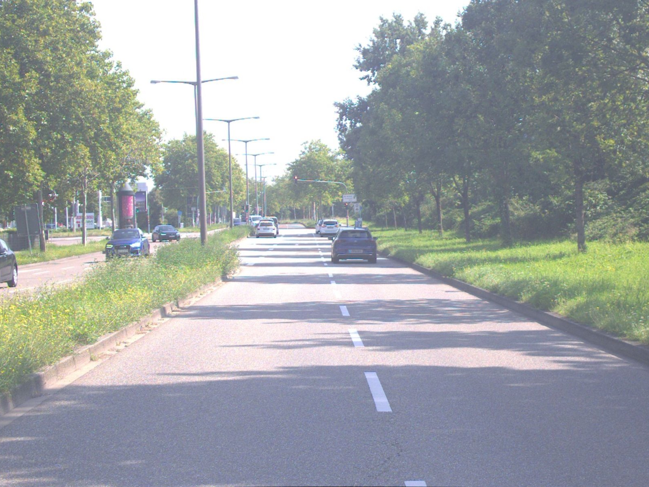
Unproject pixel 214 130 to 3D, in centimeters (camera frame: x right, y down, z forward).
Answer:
(-381, -388, 4816)

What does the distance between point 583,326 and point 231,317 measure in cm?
611

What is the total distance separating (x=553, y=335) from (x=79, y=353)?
7.59m

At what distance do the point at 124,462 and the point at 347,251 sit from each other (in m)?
45.9

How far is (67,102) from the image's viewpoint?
6550 cm

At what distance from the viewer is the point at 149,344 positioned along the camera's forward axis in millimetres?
17446

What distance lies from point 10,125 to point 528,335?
50644 millimetres

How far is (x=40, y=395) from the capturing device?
39.5 ft

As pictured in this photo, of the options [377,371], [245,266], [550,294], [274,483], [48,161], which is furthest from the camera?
[48,161]

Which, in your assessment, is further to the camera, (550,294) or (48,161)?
(48,161)

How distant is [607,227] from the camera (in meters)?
50.4

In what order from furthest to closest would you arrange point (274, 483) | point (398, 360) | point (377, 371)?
point (398, 360) > point (377, 371) > point (274, 483)

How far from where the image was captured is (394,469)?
865 centimetres

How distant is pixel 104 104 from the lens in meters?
68.4

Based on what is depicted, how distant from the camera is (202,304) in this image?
26242mm

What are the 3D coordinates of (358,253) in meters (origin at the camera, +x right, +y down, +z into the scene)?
(1.33, 0.38, 54.67)

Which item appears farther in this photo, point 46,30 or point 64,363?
point 46,30

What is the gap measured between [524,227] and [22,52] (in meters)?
25.1

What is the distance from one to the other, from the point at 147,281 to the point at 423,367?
10.4 m

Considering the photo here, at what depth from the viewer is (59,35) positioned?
62715 millimetres

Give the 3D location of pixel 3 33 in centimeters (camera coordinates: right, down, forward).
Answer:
(-1414, -919, 6140)

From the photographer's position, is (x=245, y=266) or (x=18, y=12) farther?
(x=18, y=12)

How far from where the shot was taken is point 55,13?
204 feet
